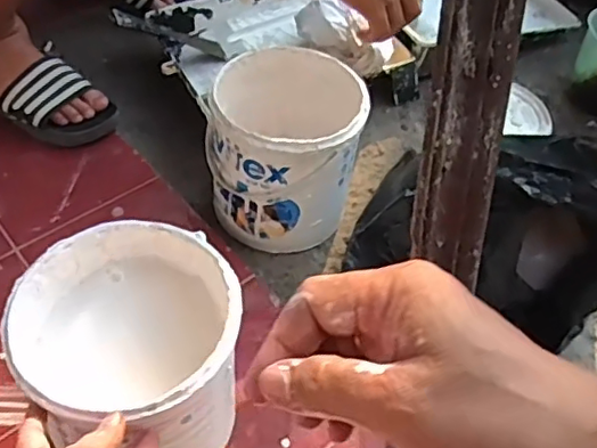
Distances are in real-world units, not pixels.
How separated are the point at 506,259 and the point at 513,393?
0.474 metres

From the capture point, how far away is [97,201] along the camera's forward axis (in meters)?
0.816

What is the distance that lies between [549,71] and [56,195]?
2.532 feet

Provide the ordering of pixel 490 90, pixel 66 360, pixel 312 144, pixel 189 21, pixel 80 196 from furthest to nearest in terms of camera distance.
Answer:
pixel 189 21 → pixel 80 196 → pixel 312 144 → pixel 66 360 → pixel 490 90

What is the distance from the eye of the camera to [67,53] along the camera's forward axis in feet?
3.424

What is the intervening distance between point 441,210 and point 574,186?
0.349 meters

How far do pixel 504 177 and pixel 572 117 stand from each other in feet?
1.317

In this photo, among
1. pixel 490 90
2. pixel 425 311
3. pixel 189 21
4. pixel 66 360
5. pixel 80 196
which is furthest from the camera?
pixel 189 21

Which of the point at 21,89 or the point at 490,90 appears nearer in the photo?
the point at 490,90

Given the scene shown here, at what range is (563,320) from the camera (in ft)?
2.187

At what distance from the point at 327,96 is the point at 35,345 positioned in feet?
1.514

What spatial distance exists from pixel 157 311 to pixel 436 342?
15.96 inches

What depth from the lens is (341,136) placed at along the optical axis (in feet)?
2.326

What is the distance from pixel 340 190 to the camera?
797 millimetres

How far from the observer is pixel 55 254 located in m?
0.551

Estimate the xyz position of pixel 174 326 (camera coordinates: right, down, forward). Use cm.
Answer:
(-11.0, 9.1, 59.1)

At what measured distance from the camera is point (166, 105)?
97.4cm

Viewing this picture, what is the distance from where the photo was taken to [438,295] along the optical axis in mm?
238

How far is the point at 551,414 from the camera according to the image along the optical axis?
217mm

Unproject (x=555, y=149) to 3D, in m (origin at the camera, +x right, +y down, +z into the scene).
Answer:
(0.301, -0.087, 0.786)

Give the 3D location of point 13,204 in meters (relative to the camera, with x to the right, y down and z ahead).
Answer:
(-0.349, -0.024, 0.800)

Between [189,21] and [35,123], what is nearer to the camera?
[35,123]
